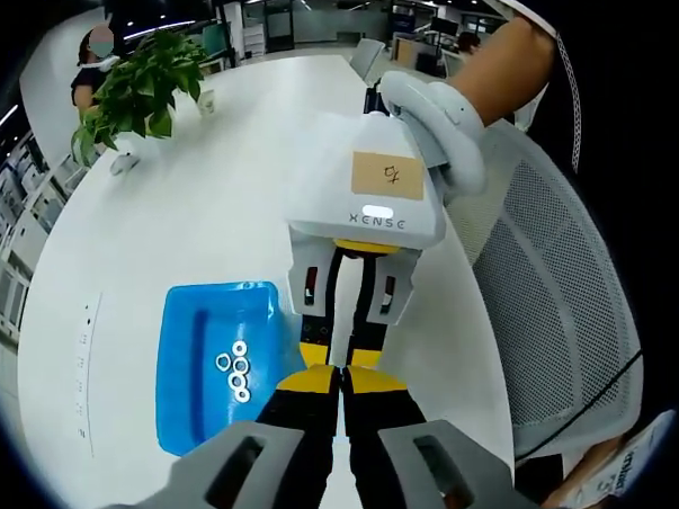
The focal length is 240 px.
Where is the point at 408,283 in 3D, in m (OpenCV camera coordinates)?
(0.045, 0.019, 0.150)

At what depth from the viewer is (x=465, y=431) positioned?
16.5 cm

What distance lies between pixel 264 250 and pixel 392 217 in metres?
0.238

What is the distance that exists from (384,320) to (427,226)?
0.094m

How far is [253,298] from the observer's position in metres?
0.215

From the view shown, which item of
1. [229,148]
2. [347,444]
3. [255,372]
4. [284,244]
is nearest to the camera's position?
[347,444]

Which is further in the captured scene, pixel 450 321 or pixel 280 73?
pixel 280 73

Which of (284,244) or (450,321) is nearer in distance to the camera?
(450,321)

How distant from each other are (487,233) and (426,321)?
18.4 cm

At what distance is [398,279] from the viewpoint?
0.492 feet

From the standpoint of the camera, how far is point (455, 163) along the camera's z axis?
7.6 cm

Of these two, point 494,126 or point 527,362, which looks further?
point 494,126

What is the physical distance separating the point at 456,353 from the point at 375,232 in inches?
8.23

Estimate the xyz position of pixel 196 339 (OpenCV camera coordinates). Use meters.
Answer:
(-0.158, 0.093, 0.216)

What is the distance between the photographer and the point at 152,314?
0.231 m

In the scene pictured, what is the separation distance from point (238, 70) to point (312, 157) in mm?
1576

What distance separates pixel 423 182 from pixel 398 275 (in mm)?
82

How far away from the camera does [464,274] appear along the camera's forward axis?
0.883ft

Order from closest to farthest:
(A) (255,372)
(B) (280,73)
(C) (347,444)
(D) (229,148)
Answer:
(C) (347,444)
(A) (255,372)
(D) (229,148)
(B) (280,73)

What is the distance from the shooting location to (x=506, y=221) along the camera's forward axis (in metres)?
0.274

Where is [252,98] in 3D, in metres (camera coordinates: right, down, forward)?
(-0.286, -0.518, 0.626)

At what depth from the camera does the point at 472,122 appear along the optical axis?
66mm

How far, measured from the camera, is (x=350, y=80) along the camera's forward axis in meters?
0.727
